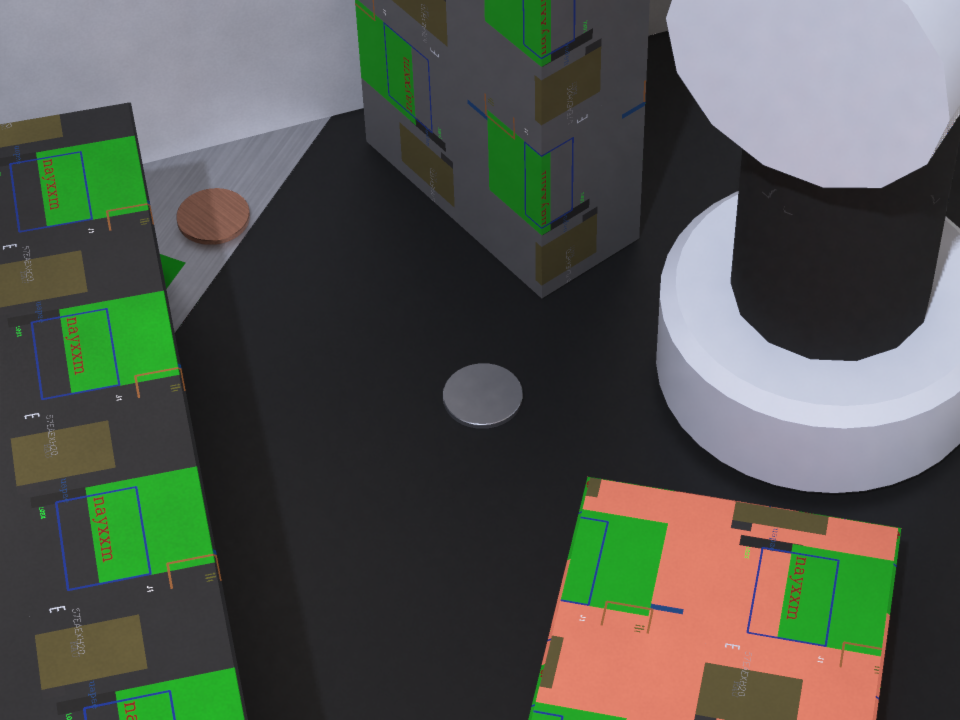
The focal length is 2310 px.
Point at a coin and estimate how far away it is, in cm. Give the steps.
Position in the image: (213, 216)
Endpoints: (177, 222), (249, 210)
Size in the image = sqrt((249 - 177)^2 + (222 - 210)^2) = 73 px
True size: about 2.1 cm
Distance from the camera = focal length * true size / size in the image = 2310 * 2.1 / 73 = 66.5 cm
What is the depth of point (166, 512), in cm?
52.7
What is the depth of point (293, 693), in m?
0.57
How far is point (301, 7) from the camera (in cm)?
66.9
